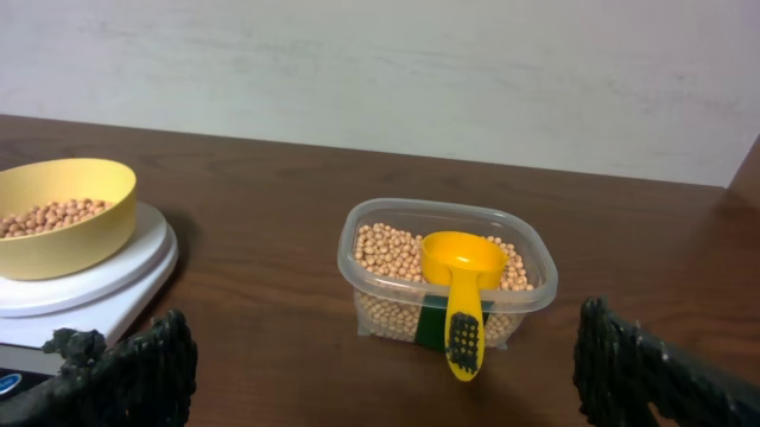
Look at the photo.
<question>Is the small round pale yellow bowl at [45, 255] less than 42 centimeters away from the gripper tips or not? True or false?</question>
<answer>True</answer>
<question>how far forward along the gripper's pointing direction is the yellow scoop at [468, 278] relative to the finger tips
(in centimeters)</question>
<answer>About 14.3 centimeters.</answer>
<question>How far must the arm move sideways so the gripper is aligned with the yellow scoop at [468, 278]? (in centimeters)</question>
<answer>About 6.0 centimeters to the right.</answer>
